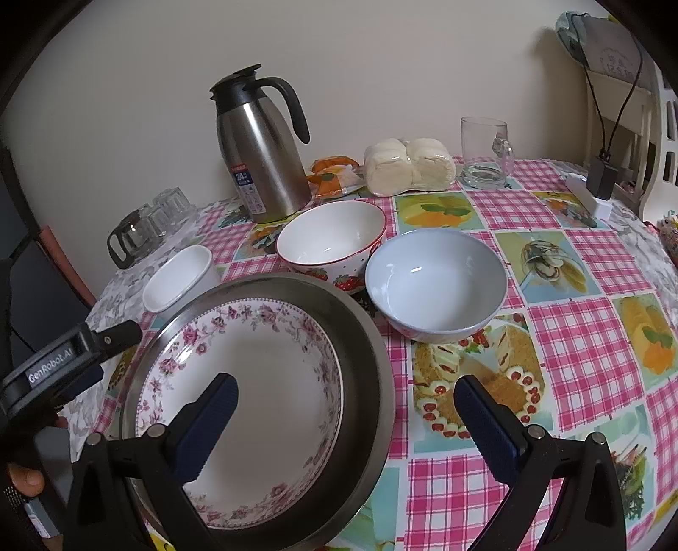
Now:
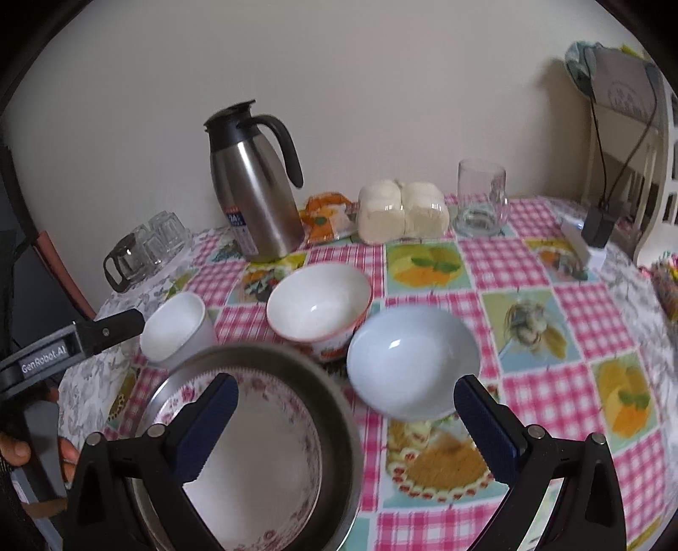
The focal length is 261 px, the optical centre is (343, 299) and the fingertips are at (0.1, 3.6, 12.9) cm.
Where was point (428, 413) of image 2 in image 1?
[460, 329]
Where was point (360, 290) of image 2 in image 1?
[373, 221]
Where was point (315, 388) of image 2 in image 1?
[332, 307]
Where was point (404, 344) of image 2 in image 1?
[426, 266]
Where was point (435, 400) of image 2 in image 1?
[465, 318]
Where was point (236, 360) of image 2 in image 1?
[243, 293]
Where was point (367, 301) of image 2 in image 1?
[381, 229]
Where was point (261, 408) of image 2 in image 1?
[272, 344]
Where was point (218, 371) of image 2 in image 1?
[223, 308]
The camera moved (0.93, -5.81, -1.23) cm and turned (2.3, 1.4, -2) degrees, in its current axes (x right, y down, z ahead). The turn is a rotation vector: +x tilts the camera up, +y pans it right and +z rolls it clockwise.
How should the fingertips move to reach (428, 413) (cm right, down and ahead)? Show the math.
In image 1: (460, 329)
Lens distortion: too large to triangulate
Depth ≈ 18.7 cm
Right of the camera ≈ 6.8 cm
Down from the camera ≈ 9.2 cm
From the fingertips = (right, down, depth) - fingertips = (6.8, 9.2, 18.7) - (0.1, 3.6, 12.9) = (6.7, 5.6, 5.8) cm
Is that point where the fingertips would close? no
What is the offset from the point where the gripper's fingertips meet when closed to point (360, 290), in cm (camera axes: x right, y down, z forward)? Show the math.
In image 1: (373, 221)
Lens distortion: small
With the camera's turn undone = (373, 221) rotated by (-2.3, -1.4, 2) degrees = (369, 233)
Disparity in y = 233 - 290 = -57 px
Pixels from centre = 233 - 299 = -66 px
Depth = (focal length × move down - pixels from centre × move ahead) / disparity = (261 × (-5.81) - (-66) × (-1.23)) / (-57) = (-1516.41 - 81.18) / (-57) = -1597.59 / (-57) = 28.0 cm
Right of the camera = (x - centre x) × depth / focal length = (360 - 343) × 28.0 / 261 = 1.8 cm
Down from the camera = (y - centre y) × depth / focal length = (290 - 299) × 28.0 / 261 = -1.0 cm
From the fingertips = (right, down, depth) - fingertips = (1.8, -1.0, 28.0) - (0.1, 3.6, 12.9) = (1.7, -4.6, 15.1) cm
Is that point where the fingertips would close? no
